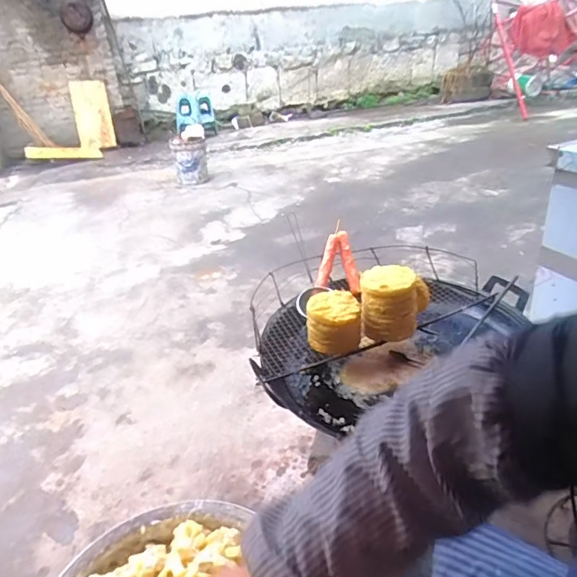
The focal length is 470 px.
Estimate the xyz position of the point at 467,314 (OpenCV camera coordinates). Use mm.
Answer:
(408, 61, 1079)

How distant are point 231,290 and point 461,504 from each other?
7.288 feet

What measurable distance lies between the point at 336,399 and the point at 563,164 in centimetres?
105.6

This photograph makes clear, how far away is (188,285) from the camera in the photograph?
8.514 ft

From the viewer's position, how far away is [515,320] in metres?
1.049

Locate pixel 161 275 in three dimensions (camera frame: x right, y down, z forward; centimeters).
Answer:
(-75.2, -7.7, 279.2)

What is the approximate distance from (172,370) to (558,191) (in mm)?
1506

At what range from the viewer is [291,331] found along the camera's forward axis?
1.045 meters

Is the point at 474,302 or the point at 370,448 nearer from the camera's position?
the point at 370,448

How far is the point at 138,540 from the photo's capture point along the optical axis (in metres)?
0.565

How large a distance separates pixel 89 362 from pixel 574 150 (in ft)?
6.331

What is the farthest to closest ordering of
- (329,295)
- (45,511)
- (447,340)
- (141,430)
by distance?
(141,430), (45,511), (447,340), (329,295)

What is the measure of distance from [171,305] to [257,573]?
6.945 ft

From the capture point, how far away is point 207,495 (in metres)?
1.346

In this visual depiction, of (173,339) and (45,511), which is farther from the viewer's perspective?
(173,339)

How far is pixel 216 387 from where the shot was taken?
1.787 m

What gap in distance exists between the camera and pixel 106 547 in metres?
0.547

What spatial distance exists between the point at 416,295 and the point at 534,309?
0.838m

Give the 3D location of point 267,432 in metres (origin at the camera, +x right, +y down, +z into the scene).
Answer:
(-0.070, 0.472, 1.546)

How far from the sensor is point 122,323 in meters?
2.278

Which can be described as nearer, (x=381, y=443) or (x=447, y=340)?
(x=381, y=443)

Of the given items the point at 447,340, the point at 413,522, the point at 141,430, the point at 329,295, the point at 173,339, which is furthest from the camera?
the point at 173,339

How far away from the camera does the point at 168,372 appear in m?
1.884
